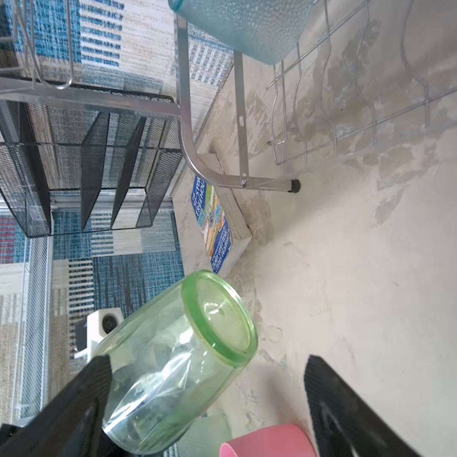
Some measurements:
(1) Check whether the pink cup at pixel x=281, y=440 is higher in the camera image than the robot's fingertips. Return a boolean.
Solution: false
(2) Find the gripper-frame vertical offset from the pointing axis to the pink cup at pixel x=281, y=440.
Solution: down by 27.6 centimetres
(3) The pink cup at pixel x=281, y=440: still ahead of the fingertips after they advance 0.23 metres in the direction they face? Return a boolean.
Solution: false
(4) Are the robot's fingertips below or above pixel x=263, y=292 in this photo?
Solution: below
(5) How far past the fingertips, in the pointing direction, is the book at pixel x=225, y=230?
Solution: about 32.4 centimetres
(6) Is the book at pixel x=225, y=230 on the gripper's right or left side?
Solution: right
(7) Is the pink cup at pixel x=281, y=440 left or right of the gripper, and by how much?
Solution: right by 9.3 centimetres
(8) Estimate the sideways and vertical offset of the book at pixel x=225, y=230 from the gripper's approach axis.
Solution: right by 3.4 centimetres and down by 11.7 centimetres
